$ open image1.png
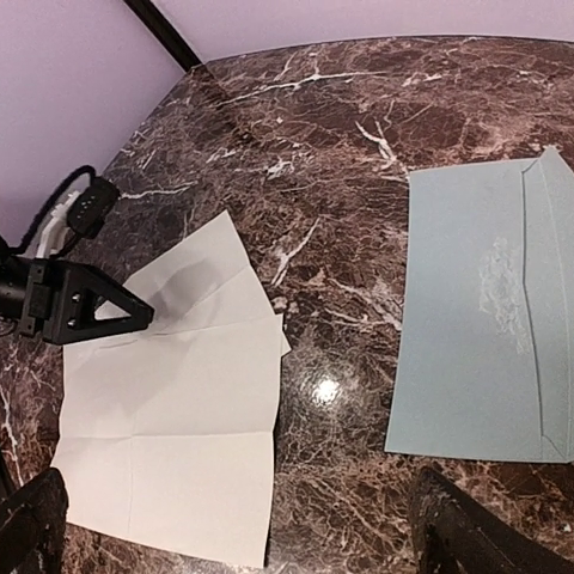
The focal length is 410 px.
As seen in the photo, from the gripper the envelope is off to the right.
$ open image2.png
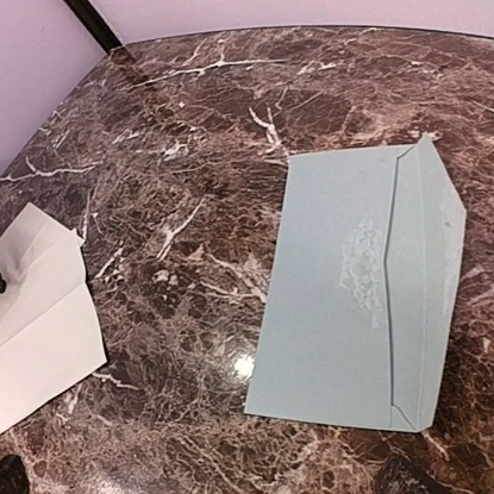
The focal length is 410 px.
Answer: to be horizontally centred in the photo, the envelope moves left.
